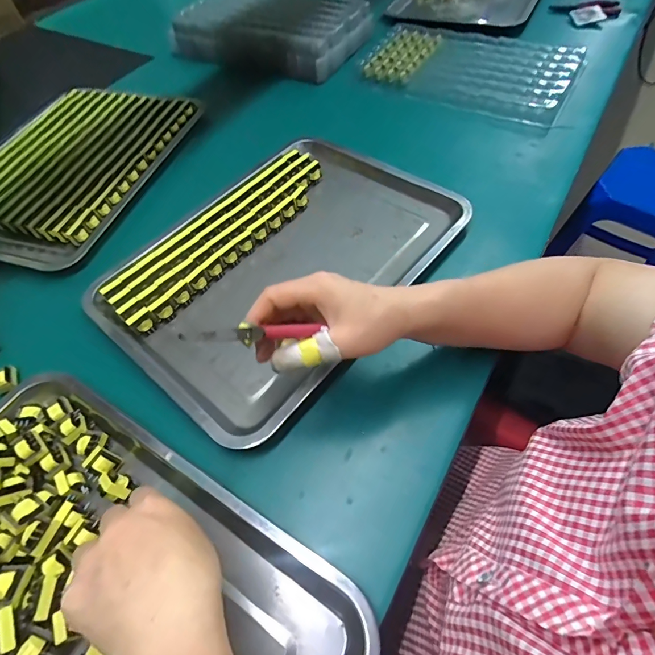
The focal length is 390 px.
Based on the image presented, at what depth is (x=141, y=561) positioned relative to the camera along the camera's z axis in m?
0.209

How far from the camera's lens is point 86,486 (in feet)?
1.062

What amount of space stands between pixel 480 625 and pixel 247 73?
2.735 ft

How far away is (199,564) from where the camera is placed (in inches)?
8.43

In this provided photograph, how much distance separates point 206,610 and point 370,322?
186 millimetres

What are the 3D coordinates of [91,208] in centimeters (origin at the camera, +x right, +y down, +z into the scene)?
(-31.2, -15.7, 50.8)

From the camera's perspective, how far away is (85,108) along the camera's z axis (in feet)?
2.128

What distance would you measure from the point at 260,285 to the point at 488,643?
36.3 centimetres

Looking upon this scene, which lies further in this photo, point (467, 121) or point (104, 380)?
point (467, 121)

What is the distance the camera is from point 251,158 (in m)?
0.770

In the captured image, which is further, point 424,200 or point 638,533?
point 424,200

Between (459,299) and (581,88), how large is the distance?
554mm

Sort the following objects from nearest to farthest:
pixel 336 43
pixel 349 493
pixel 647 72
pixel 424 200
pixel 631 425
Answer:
1. pixel 631 425
2. pixel 349 493
3. pixel 424 200
4. pixel 336 43
5. pixel 647 72

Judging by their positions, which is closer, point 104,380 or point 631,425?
point 631,425

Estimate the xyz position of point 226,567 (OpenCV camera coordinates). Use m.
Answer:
(-0.077, 0.183, 0.293)

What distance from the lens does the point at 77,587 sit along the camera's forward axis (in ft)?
0.673

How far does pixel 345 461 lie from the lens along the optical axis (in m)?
0.327

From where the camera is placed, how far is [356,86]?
678 mm

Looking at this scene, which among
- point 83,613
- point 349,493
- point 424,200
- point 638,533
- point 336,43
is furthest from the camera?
point 336,43

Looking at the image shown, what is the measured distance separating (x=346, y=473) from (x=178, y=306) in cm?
25.7

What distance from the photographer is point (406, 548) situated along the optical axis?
0.289 m

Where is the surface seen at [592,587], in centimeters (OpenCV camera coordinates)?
(13.4, 13.2, 19.5)

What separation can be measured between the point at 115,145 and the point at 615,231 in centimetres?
137.3
